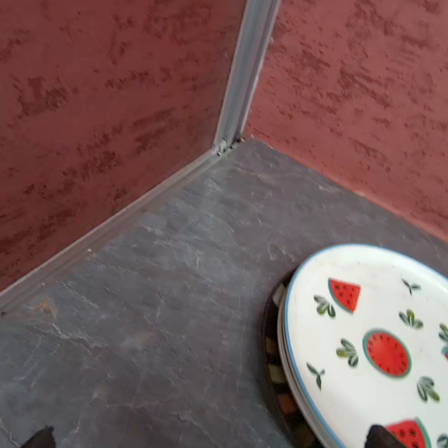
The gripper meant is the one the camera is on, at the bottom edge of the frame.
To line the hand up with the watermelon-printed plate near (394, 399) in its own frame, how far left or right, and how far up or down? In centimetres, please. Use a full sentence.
The alignment correction needed for the watermelon-printed plate near (394, 399) in the end effector's frame is 13.6 cm to the right and 9.7 cm down.
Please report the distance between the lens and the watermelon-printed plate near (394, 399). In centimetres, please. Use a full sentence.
The distance between the lens and the watermelon-printed plate is 22.9 cm.
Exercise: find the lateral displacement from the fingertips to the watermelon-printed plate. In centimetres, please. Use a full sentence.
With respect to the gripper tips, the lateral displacement of the watermelon-printed plate is 13.6 cm to the right.
